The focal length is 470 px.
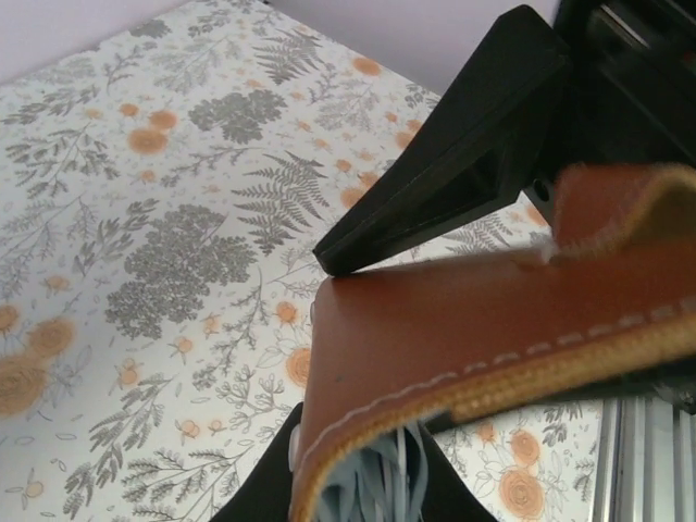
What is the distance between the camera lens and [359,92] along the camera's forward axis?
66.8 centimetres

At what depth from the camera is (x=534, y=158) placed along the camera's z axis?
13.8cm

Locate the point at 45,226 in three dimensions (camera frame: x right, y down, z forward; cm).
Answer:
(-26.8, -3.0, 41.2)

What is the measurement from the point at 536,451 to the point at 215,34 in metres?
0.652

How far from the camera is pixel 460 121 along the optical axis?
112mm

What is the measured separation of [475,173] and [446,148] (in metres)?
0.038

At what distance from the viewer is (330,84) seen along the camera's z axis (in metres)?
0.663

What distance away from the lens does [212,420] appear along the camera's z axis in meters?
0.355

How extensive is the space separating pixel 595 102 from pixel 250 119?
0.514m

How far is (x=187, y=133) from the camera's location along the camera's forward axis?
0.529 metres

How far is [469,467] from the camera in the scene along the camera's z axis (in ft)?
1.274

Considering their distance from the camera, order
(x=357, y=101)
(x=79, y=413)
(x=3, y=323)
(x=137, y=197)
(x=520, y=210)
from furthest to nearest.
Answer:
(x=357, y=101) → (x=520, y=210) → (x=137, y=197) → (x=3, y=323) → (x=79, y=413)

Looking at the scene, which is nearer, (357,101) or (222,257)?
(222,257)

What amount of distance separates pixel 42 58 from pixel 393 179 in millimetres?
587

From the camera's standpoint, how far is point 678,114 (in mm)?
95

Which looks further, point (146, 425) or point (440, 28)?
point (440, 28)

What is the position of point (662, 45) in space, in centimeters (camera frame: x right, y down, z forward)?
(6.8, -4.7, 10.1)
